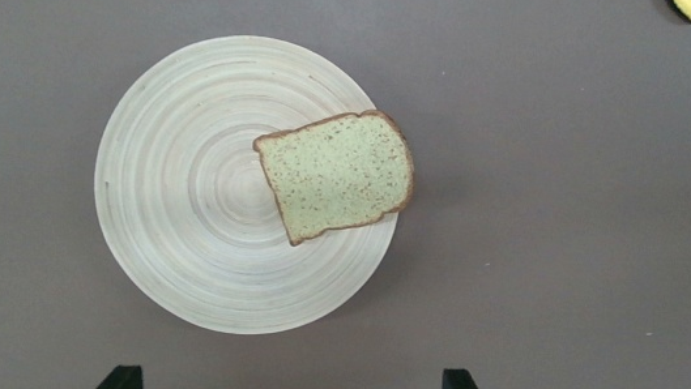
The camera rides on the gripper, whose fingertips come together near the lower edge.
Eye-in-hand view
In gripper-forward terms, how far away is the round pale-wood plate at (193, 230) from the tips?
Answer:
0.360 m
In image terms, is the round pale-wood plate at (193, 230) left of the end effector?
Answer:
yes
